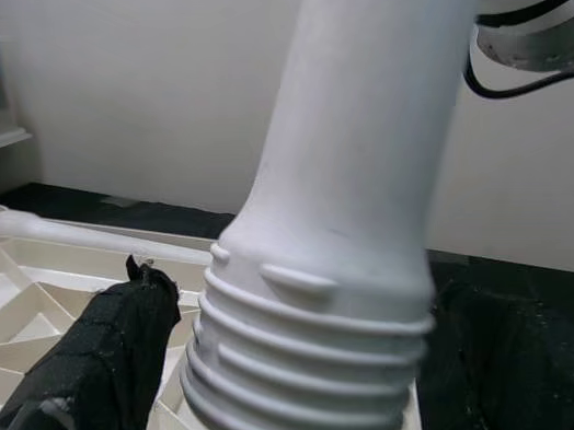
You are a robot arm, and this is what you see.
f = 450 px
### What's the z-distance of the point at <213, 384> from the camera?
Around 7.4 cm.

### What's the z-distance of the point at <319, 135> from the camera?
Around 7.1 cm.

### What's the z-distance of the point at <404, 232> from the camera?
Around 7.6 cm.

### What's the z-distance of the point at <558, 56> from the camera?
Around 20.6 cm.

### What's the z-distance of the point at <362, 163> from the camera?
Around 7.0 cm.

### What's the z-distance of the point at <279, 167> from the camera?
Around 7.4 cm.

